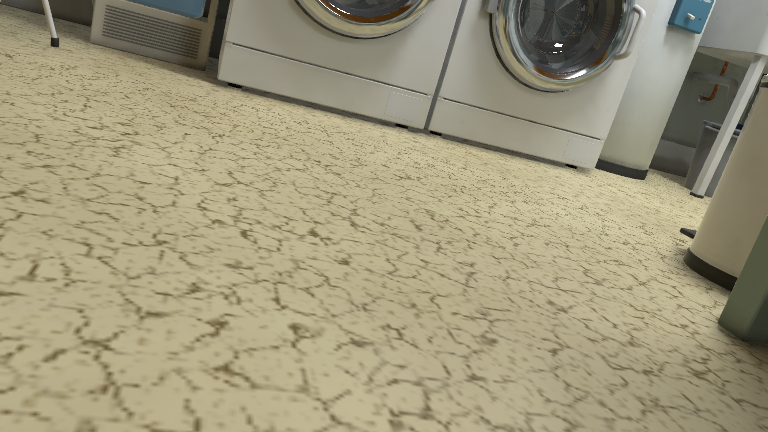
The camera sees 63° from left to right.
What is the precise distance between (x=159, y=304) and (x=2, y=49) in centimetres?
111.9

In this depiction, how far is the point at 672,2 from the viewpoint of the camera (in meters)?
2.086

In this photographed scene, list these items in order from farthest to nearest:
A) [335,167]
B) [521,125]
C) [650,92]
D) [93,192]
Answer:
[650,92] > [521,125] > [335,167] > [93,192]

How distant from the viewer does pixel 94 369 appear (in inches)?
15.75

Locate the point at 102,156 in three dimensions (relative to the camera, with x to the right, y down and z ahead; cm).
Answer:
(-37.1, -7.8, 81.9)

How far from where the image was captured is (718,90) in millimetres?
2802

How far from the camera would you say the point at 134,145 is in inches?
35.78

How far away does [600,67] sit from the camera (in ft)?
6.143

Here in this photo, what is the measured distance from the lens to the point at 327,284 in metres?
0.627

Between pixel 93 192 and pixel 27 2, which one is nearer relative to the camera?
pixel 93 192

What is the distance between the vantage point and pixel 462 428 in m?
0.451

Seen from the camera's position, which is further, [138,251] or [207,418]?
[138,251]

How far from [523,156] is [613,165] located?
0.438 metres

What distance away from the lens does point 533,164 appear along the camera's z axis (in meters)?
1.895

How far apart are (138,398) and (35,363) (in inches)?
2.74

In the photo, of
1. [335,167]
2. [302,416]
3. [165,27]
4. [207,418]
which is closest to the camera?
[207,418]

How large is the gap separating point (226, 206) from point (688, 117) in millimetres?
2616

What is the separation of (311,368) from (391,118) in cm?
139.3

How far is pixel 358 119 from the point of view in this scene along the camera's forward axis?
5.847ft

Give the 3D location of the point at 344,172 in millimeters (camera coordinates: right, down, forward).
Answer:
(-71, -78, 1111)

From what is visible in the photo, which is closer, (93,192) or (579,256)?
(93,192)

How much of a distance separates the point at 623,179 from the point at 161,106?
1.585 meters

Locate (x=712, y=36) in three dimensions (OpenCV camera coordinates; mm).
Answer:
(1225, -669, 2319)
